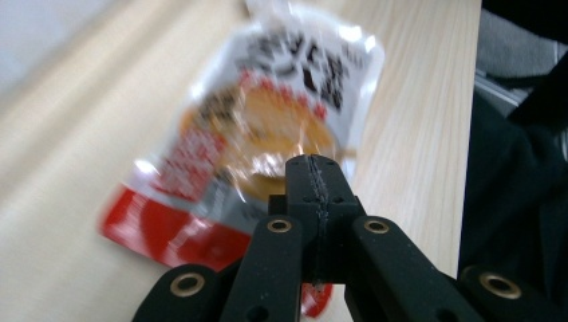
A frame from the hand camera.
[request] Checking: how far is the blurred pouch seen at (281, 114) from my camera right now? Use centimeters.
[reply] 13.4cm
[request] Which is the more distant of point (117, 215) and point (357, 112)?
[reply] Point (357, 112)
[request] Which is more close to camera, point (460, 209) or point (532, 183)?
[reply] Point (460, 209)
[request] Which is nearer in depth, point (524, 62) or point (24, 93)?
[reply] Point (24, 93)
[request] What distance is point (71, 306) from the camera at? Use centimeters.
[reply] 10.3cm
